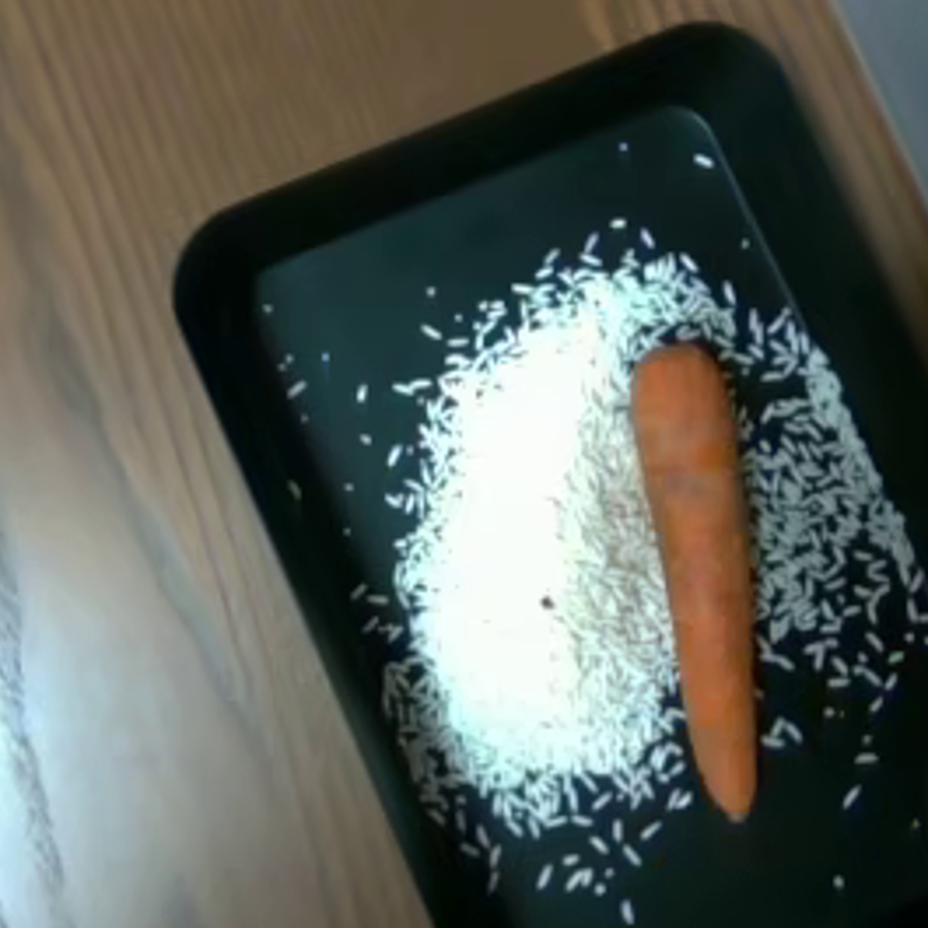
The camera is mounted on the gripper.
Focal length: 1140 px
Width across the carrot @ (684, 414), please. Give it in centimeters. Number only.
2.4
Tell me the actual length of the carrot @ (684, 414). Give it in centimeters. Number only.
13.8
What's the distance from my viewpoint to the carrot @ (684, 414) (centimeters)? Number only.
32.6
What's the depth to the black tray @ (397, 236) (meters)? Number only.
0.354
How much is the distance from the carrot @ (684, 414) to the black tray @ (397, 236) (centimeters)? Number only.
10.2
